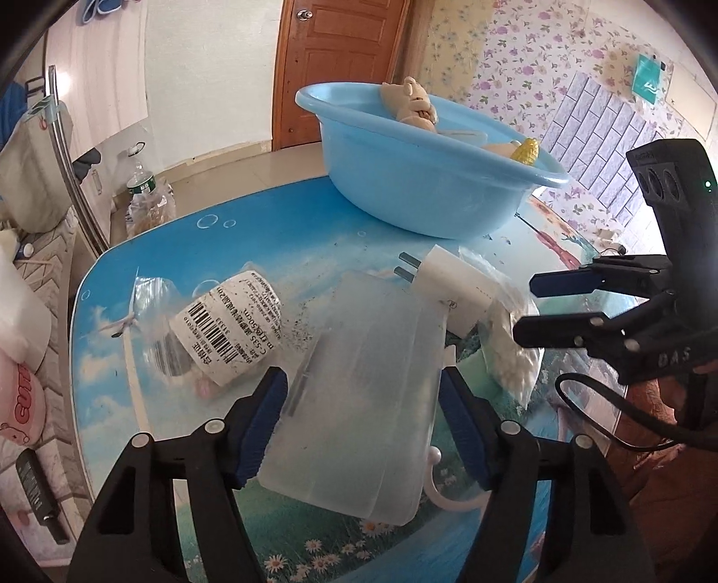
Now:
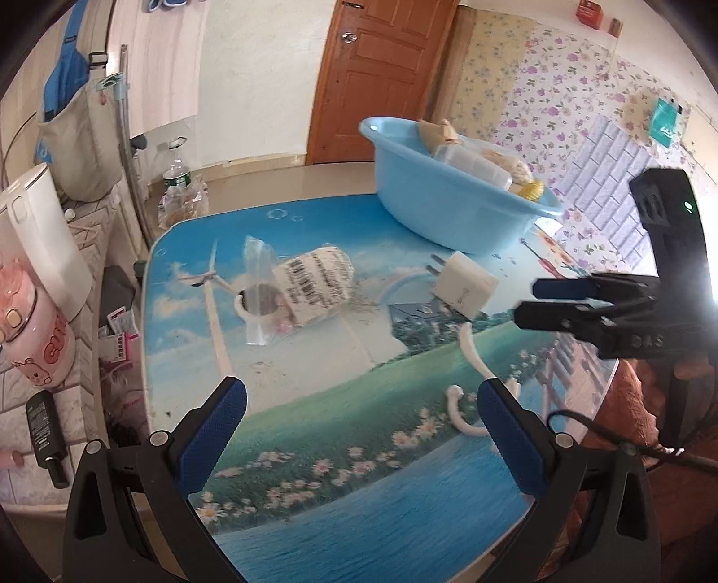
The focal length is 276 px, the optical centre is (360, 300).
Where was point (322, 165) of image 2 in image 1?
[290, 149]
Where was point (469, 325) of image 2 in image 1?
[455, 349]
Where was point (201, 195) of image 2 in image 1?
[166, 198]
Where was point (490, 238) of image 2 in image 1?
[478, 219]
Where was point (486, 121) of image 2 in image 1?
[457, 85]
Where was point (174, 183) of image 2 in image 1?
[138, 190]
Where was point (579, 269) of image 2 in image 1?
[580, 239]
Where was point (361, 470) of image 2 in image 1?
[322, 565]
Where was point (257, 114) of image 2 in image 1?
[215, 106]
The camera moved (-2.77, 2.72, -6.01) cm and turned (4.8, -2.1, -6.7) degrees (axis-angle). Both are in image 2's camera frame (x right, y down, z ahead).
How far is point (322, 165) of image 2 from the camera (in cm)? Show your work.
Match in image 1: (290, 149)
Lens distortion: too large to triangulate
Depth ≈ 164.9 cm
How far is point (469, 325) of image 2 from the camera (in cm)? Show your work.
Match in image 1: (455, 349)
Lens distortion: small
With the camera's turn undone = (455, 349) rotated by (-4.8, 2.1, 6.7) degrees = (461, 386)
Shift in y = 386 - 325 = 61 px
Pixels from centre = 386 - 300 = 86 px
Depth = (focal length · move down - pixels from centre · move ahead) / shift = (276 · 2.72 - 86 · (-6.01)) / 61 = (750.72 - (-516.86)) / 61 = 1267.58 / 61 = 20.8 cm
